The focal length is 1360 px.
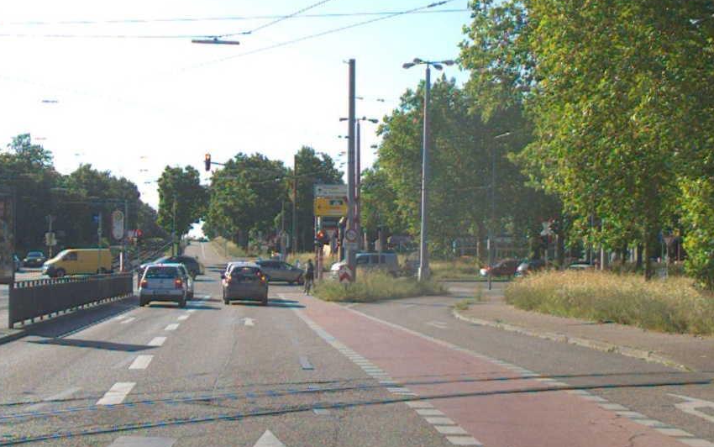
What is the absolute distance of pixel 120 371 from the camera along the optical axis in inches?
726

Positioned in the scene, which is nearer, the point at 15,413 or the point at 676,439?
the point at 676,439

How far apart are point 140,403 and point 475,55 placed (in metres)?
26.5

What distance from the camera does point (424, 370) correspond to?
61.6 ft

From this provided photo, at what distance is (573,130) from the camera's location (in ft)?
125

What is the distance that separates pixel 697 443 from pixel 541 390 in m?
4.58

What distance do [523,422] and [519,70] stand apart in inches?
974

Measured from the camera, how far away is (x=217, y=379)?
17.0 meters

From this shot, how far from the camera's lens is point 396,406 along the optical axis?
13980 mm

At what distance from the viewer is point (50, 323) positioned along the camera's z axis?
103ft

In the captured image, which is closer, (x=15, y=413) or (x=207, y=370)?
(x=15, y=413)

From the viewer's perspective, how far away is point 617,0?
30.7 m

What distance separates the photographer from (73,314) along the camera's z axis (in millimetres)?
35609

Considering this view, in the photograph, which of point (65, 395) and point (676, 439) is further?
point (65, 395)

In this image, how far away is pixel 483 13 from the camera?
39.3m

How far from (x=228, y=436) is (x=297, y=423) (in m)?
1.18

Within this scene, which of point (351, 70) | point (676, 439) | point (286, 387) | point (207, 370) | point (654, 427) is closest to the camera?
point (676, 439)

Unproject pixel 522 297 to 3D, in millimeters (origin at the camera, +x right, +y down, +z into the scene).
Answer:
(5395, 2289, 44620)

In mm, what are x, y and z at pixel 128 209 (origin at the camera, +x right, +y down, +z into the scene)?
(-10212, -591, 60191)

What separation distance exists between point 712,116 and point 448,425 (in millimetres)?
22058

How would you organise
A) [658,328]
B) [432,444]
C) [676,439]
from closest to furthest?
1. [432,444]
2. [676,439]
3. [658,328]

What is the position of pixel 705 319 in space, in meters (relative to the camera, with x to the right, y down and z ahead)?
(6.83, 1.81, 27.13)

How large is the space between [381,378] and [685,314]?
509 inches
